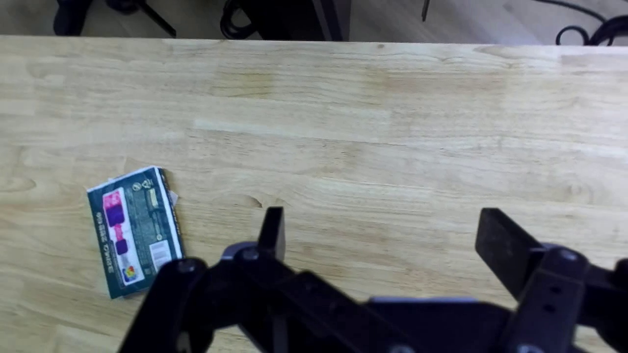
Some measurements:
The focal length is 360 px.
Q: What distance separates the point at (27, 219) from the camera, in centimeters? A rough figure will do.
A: 56 centimeters
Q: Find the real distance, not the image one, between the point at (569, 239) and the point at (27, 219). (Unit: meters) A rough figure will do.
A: 0.75 meters
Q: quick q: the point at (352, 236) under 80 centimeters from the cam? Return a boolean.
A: true
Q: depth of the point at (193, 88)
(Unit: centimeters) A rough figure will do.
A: 53 centimeters
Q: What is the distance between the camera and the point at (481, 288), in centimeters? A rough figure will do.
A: 42 centimeters
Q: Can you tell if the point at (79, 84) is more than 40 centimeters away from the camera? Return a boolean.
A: true
